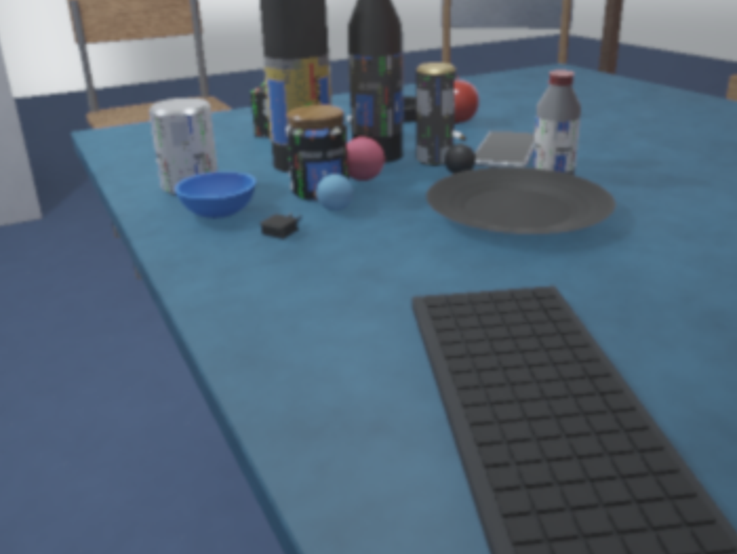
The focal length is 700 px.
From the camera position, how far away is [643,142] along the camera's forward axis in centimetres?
104.0

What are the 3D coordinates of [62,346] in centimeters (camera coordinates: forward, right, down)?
(189.6, -81.7, 18.1)

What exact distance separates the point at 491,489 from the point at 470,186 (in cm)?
51.5

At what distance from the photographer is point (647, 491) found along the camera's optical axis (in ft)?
1.30

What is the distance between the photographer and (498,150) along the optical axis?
995mm

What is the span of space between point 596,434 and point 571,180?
478 mm

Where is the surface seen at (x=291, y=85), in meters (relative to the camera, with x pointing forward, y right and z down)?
(0.896, -0.099, -0.251)

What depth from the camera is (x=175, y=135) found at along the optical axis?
0.85m

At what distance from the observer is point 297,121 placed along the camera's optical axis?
2.668 ft

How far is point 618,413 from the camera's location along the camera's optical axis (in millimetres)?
456

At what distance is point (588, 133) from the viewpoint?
1.09 meters

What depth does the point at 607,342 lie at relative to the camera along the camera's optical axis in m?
0.56

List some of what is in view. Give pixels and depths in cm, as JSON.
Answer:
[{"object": "bottle", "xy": [375, 57], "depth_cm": 91.3}, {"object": "can", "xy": [434, 112], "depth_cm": 92.7}, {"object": "bowl", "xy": [211, 188], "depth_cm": 85.9}, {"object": "ball", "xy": [365, 159], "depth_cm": 88.1}]
